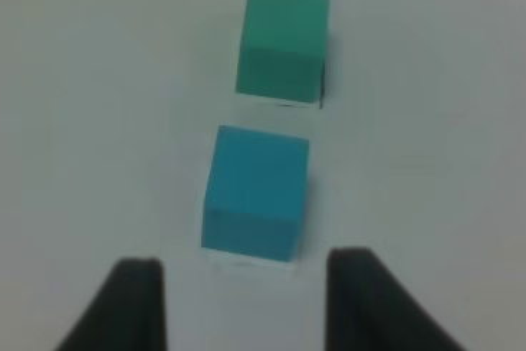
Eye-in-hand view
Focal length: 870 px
Prompt: For alignment with the teal-green cube at (283, 39), would you move the gripper left or right?
(A) right (B) left
Response: A

Prompt: For alignment with the blue cube at (255, 190), would you move the gripper left or right?
(A) left (B) right
Response: B

Prompt: Question for the scene: gripper goes 38 centimeters ahead in its facing direction — is the blue cube at (255, 190) still beyond it?
(A) Yes (B) No
Response: B

Prompt: How far in the gripper's pointing direction does the teal-green cube at (283, 39) lie beyond the fingertips?
(A) 11.2 centimeters (B) 28.8 centimeters (C) 17.9 centimeters
Response: B

